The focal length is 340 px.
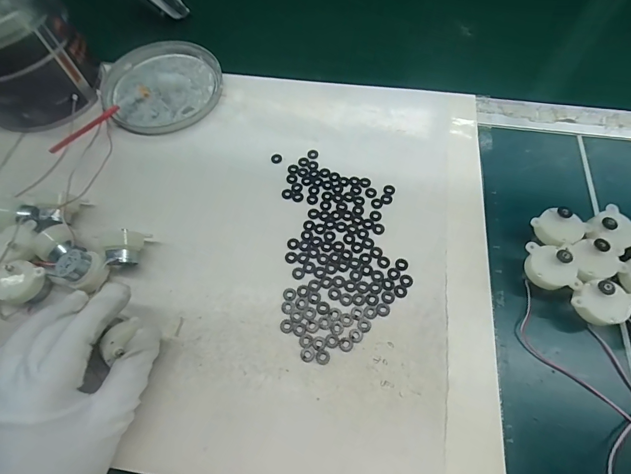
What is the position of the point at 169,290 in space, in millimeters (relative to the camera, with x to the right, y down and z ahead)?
(-120, 45, 281)

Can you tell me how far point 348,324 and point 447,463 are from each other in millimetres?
109

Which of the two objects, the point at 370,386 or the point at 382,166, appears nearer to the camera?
the point at 370,386

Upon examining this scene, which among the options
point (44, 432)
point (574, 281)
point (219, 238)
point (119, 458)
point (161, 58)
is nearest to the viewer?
point (44, 432)

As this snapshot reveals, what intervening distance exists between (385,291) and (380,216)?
0.071 m

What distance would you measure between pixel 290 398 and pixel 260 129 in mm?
257

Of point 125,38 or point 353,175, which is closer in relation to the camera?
point 353,175

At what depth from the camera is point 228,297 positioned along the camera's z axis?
279 mm

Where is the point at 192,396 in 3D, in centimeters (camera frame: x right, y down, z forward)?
(-8.9, 11.5, 24.5)

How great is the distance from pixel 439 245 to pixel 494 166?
10.4 centimetres

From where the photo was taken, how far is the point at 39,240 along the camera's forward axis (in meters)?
0.271

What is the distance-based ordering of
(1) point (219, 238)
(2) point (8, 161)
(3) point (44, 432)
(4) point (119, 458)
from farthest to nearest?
(2) point (8, 161) → (1) point (219, 238) → (4) point (119, 458) → (3) point (44, 432)

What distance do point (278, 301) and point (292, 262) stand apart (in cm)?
3.5

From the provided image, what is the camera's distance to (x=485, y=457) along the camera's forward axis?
0.739 ft

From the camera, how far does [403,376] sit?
0.248 m

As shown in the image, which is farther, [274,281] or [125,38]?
[125,38]

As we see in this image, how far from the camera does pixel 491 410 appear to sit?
23.7cm

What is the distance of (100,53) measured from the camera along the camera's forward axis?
1.302ft

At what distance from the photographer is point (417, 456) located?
0.741 ft

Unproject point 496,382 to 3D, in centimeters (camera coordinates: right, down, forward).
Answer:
(13.1, 10.5, 24.5)

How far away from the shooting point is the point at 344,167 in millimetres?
332

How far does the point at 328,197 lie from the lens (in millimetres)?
318

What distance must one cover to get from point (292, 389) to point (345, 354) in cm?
4.6
